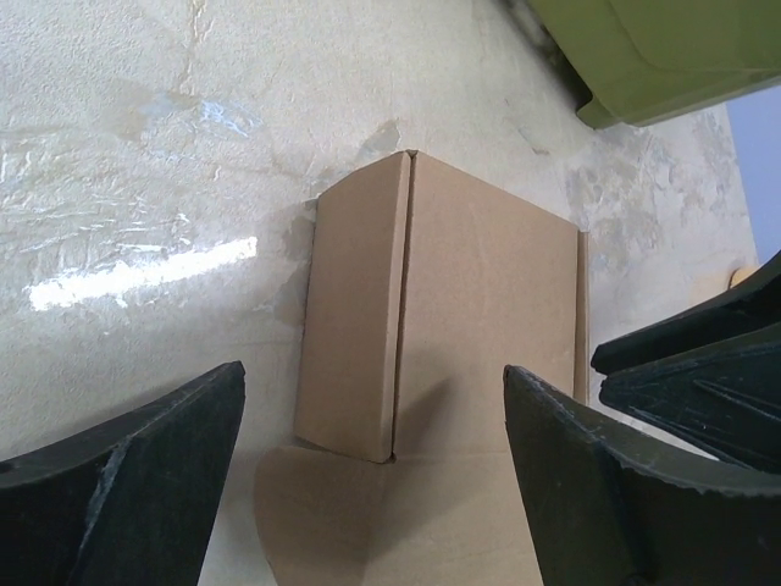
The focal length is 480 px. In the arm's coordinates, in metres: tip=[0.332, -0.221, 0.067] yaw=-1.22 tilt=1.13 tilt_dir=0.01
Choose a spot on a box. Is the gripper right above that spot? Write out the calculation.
Box: at (446, 281)
Spot straight below the gripper: (366, 375)
Error right in the picture ≈ 0.026 m
Error up in the picture ≈ 0.033 m
Picture right, in the arm's axes = (cos(yaw), sin(yaw)) = (cos(-1.22), sin(-1.22)) = (0.344, -0.939)
Picture up, in the arm's axes = (-sin(yaw), cos(yaw)) = (0.939, 0.344)
Move = error right · picture right + error up · picture up = 0.026 · (0.344, -0.939) + 0.033 · (0.939, 0.344) = (0.040, -0.013) m
New position = tip + move = (0.332, -0.221) + (0.040, -0.013) = (0.372, -0.234) m
Distance to move = √(0.040² + (-0.013)²) = 0.042 m
Lined up (within 0.02 m)? 0.042 ≥ 0.02, so no
